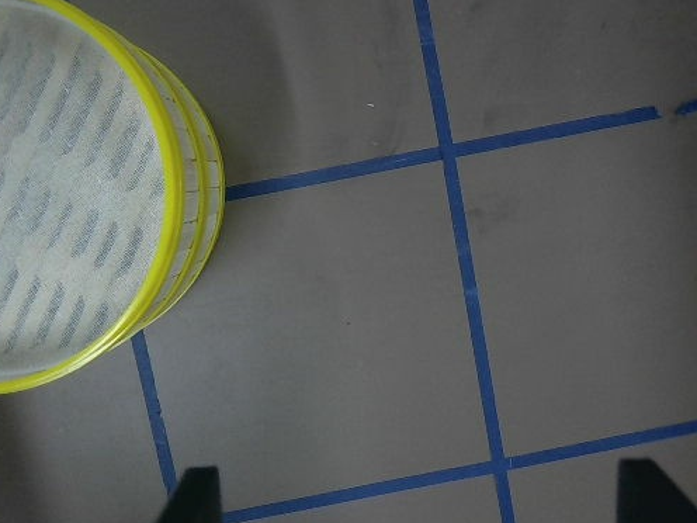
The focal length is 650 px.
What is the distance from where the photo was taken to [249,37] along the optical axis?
0.443 metres

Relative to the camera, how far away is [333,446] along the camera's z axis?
0.490 m

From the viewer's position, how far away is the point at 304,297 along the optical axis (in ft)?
1.549

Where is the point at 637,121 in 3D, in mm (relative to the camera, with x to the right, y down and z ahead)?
(205, -99, 451)

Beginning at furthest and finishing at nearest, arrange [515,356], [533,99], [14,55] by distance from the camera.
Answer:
[515,356], [533,99], [14,55]

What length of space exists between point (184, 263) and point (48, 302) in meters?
0.082

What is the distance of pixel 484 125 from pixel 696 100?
0.153m

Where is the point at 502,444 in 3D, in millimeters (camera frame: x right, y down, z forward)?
(115, 137, 489)

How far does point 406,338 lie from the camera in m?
0.476

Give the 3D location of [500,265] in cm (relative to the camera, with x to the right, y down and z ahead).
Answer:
(11.1, 0.3, 46.8)

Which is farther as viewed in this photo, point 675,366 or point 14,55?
point 675,366

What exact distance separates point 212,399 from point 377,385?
0.397 feet

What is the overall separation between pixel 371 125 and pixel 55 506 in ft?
1.201

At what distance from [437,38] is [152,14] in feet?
0.645

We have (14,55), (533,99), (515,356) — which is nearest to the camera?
(14,55)

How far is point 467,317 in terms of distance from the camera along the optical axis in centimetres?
47.4

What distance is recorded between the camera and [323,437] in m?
0.489

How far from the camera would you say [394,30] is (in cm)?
44.2

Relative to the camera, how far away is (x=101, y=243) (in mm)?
378

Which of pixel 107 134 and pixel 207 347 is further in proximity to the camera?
pixel 207 347

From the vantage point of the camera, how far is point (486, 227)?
46.3 centimetres

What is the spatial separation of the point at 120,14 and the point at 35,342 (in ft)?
0.735
